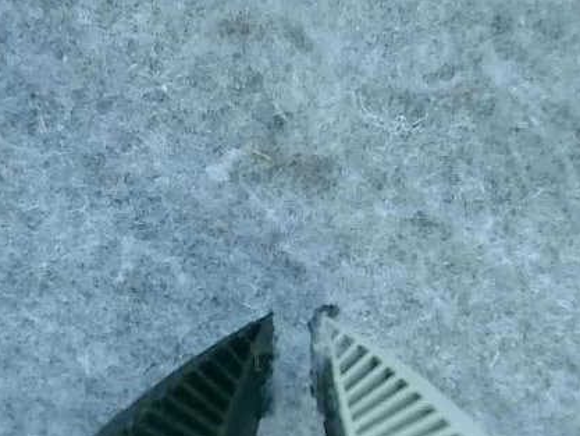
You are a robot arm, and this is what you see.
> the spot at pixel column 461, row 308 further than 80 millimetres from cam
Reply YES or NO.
YES
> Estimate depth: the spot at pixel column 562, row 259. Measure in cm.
12.8 centimetres, roughly.
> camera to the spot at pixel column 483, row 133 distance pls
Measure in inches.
Close to 5.2 inches.
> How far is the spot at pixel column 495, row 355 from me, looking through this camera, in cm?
The spot at pixel column 495, row 355 sits about 12.8 centimetres away.
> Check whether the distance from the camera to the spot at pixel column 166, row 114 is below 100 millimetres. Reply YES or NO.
NO
